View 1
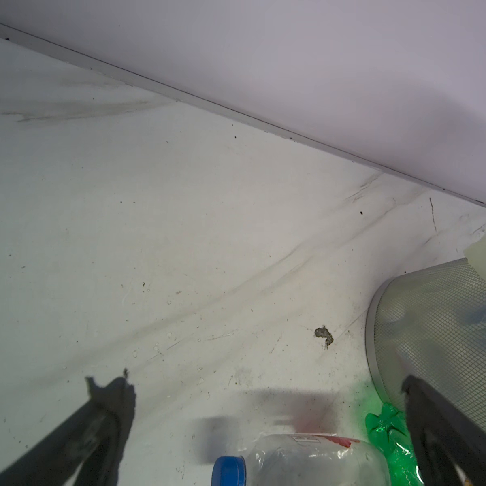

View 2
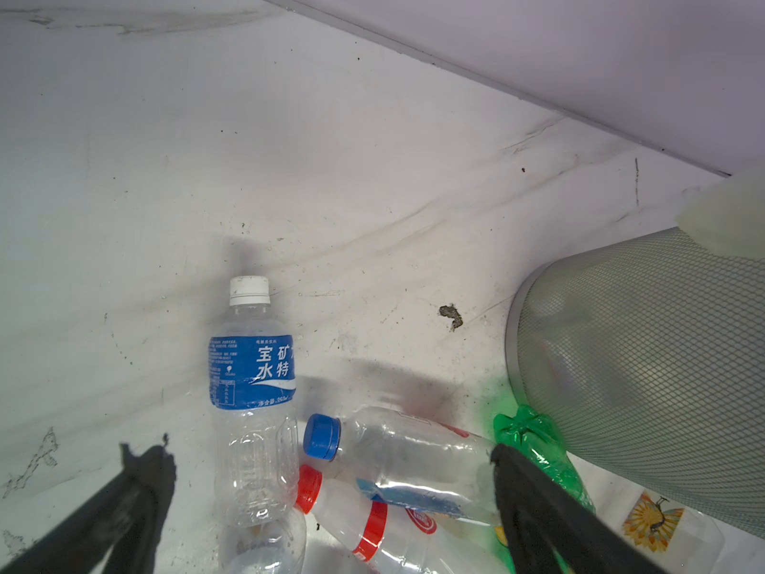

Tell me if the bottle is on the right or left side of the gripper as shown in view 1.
right
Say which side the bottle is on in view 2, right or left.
left
